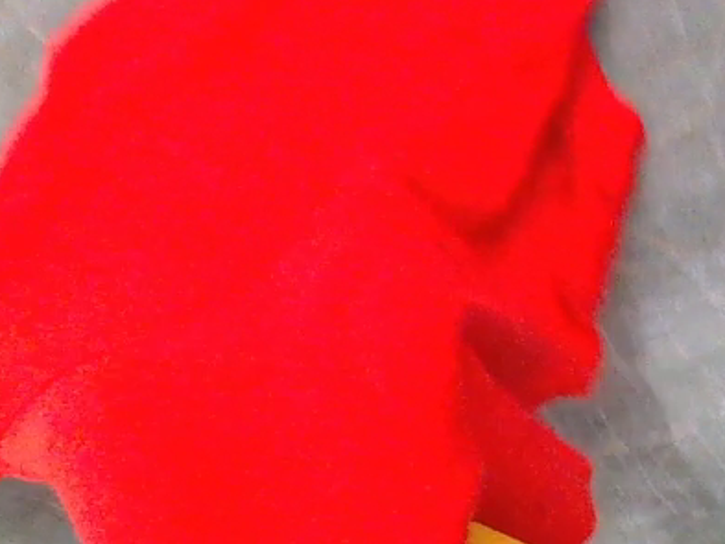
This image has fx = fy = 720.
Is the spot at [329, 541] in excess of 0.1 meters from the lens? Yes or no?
No.

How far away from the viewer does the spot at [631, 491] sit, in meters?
0.270 meters or so.

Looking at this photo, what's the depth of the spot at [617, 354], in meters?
Close to 0.287 meters.

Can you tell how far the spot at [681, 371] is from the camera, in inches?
Looks like 10.8 inches.

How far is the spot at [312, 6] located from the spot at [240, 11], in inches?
1.3 inches or so.

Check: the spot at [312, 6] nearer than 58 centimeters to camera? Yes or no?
Yes.

